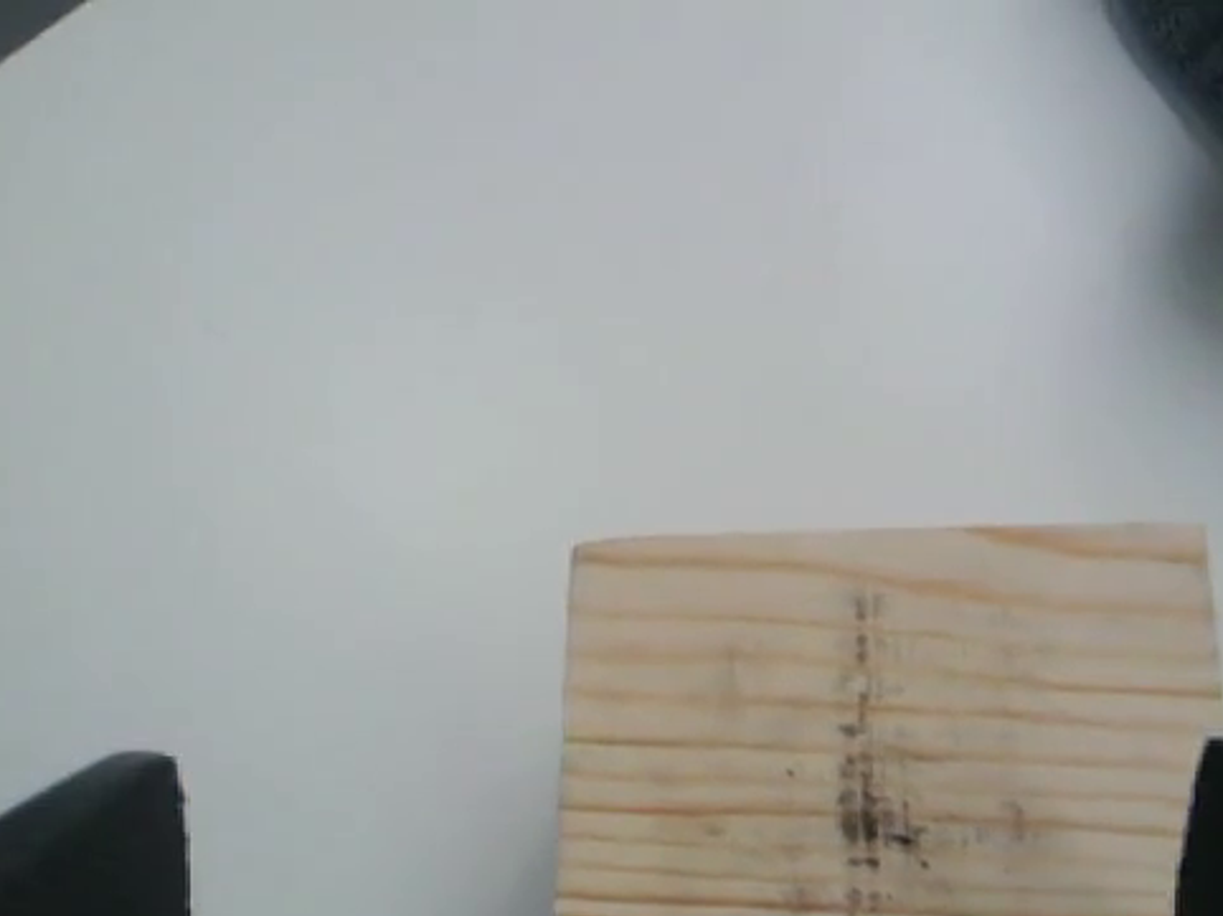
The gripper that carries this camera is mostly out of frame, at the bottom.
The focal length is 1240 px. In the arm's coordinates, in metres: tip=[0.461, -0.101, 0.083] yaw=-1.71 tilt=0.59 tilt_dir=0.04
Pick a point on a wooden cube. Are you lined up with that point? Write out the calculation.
Wooden cube: pixel (884, 739)
Going straight down, the gripper lands at: (718, 875)
Offset right in the picture ≈ 0.020 m
Offset up in the picture ≈ 0.016 m
Picture right, in the arm's axes = (cos(yaw), sin(yaw)) = (cos(-1.71), sin(-1.71)) = (-0.139, -0.990)
Picture up, in the arm's axes = (-sin(yaw), cos(yaw)) = (0.990, -0.139)
Move = offset right * picture right + offset up * picture up = 0.020 * (-0.139, -0.990) + 0.016 * (0.990, -0.139) = (0.013, -0.022) m
Target = tip + move = (0.461, -0.101) + (0.013, -0.022) = (0.474, -0.123) m
Length of the move = sqrt(0.013^2 + (-0.022)^2) = 0.026 m
Lined up (within 0.02 m)? 0.026 >= 0.02, so no
